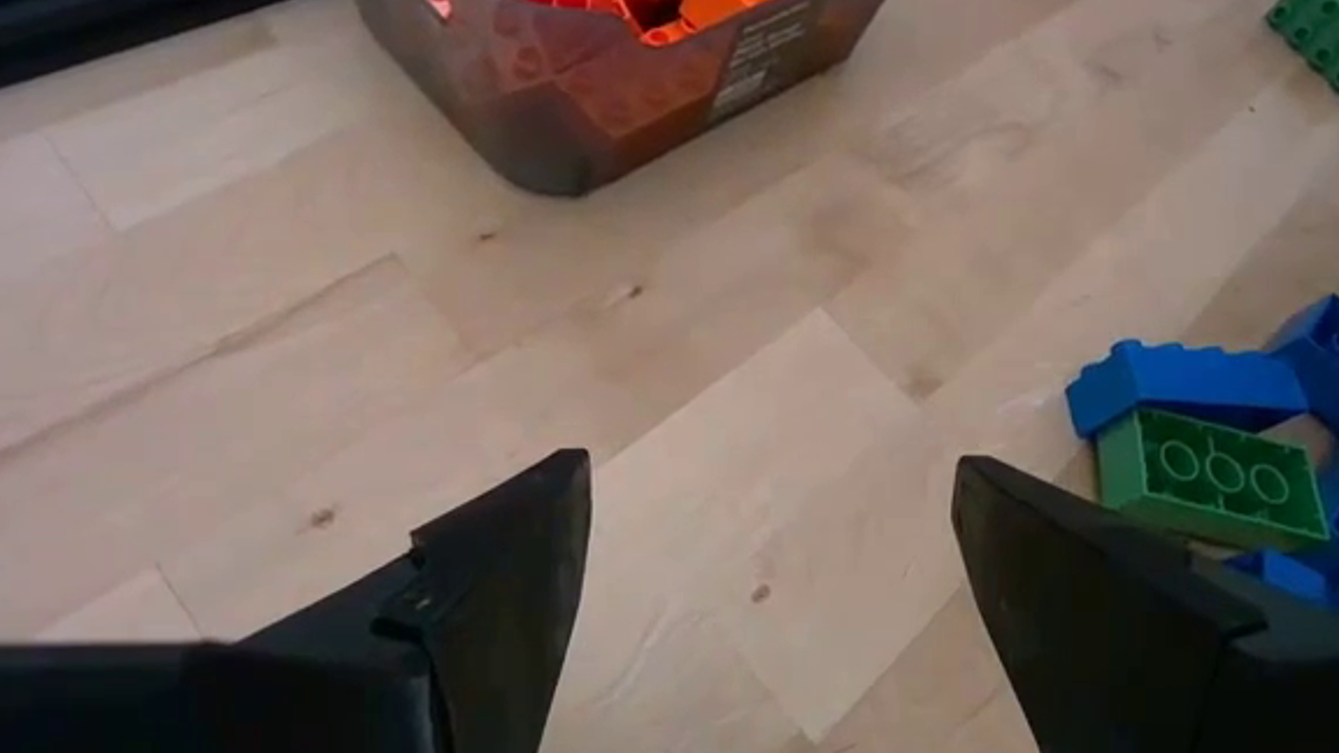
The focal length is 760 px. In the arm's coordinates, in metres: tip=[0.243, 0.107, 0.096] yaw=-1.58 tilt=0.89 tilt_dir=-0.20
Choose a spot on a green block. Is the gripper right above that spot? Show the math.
Green block: at (1214, 484)
Spot straight below the gripper: (651, 636)
Offset right in the image: about 0.176 m
Offset up in the image: about 0.048 m
Image right, in the arm's axes = (cos(yaw), sin(yaw)) = (cos(-1.58), sin(-1.58)) = (-0.009, -1.000)
Image up, in the arm's axes = (-sin(yaw), cos(yaw)) = (1.000, -0.009)
Move = offset right * image right + offset up * image up = 0.176 * (-0.009, -1.000) + 0.048 * (1.000, -0.009) = (0.046, -0.176) m
Target = tip + move = (0.243, 0.107) + (0.046, -0.176) = (0.289, -0.069) m
Length of the move = sqrt(0.046^2 + (-0.176)^2) = 0.182 m
Lined up (within 0.02 m)? 0.182 >= 0.02, so no
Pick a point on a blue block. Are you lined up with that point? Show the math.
Blue block: at (1228, 386)
Spot straight below the gripper: (651, 636)
Offset right in the image: about 0.181 m
Offset up in the image: about 0.078 m
Image right, in the arm's axes = (cos(yaw), sin(yaw)) = (cos(-1.58), sin(-1.58)) = (-0.009, -1.000)
Image up, in the arm's axes = (-sin(yaw), cos(yaw)) = (1.000, -0.009)
Move = offset right * image right + offset up * image up = 0.181 * (-0.009, -1.000) + 0.078 * (1.000, -0.009) = (0.076, -0.182) m
Target = tip + move = (0.243, 0.107) + (0.076, -0.182) = (0.319, -0.075) m
Length of the move = sqrt(0.076^2 + (-0.182)^2) = 0.197 m
Lined up (within 0.02 m)? 0.197 >= 0.02, so no
